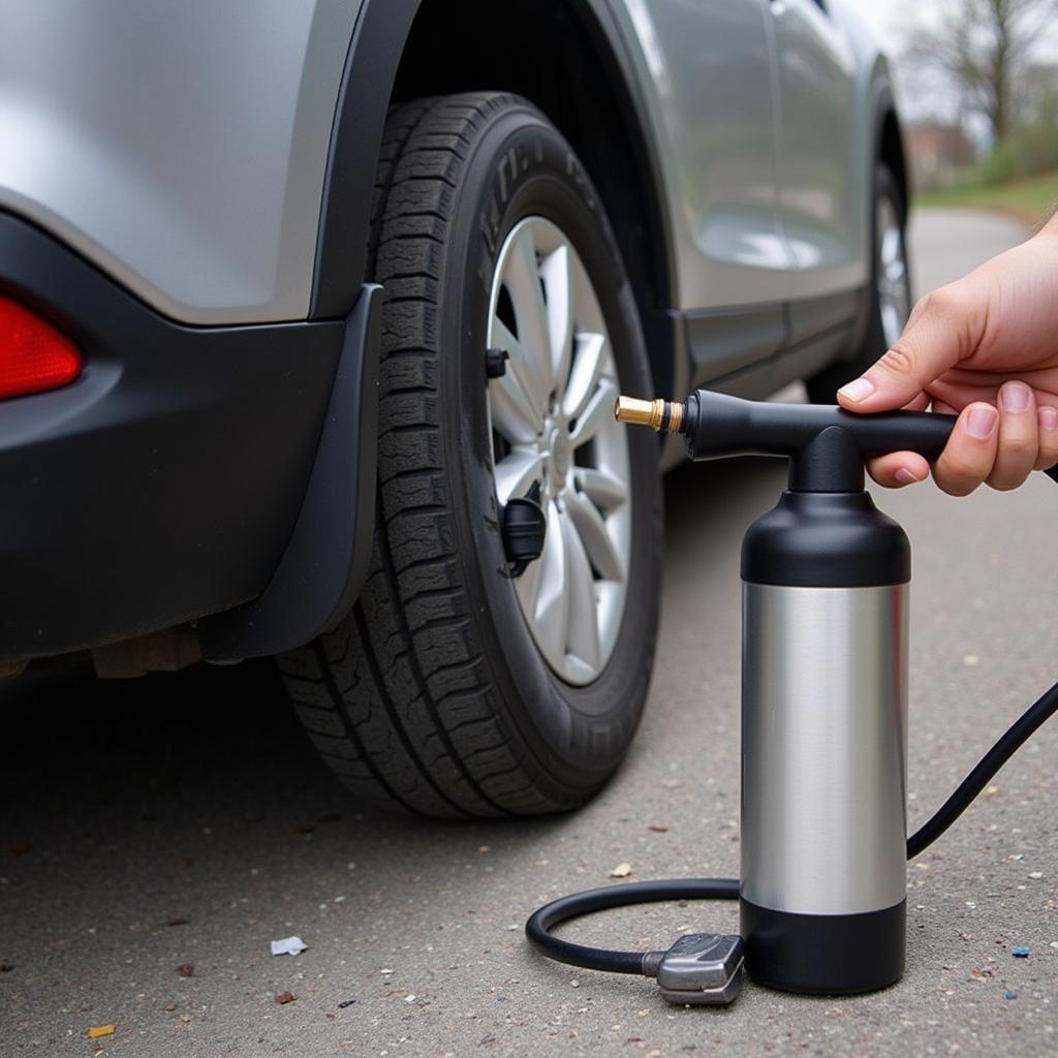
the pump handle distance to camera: 992 mm
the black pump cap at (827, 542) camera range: 977 mm
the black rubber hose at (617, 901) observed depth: 1124 mm
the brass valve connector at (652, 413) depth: 1012 mm
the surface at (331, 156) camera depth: 1028 mm
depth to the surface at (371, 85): 1059 mm
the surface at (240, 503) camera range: 1015 mm
